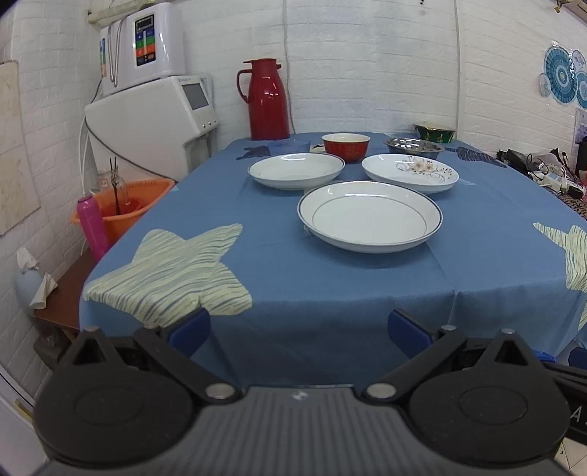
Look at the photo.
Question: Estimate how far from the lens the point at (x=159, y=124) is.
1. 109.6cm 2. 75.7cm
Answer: 2. 75.7cm

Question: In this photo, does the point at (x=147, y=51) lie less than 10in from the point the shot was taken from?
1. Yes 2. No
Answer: 2. No

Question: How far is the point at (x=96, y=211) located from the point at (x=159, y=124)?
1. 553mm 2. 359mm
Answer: 2. 359mm

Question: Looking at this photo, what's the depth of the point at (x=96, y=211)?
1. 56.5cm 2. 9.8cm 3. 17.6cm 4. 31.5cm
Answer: 1. 56.5cm

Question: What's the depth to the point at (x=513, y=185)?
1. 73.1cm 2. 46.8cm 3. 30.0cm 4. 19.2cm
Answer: 2. 46.8cm

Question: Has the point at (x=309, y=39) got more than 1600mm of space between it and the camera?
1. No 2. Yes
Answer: 1. No

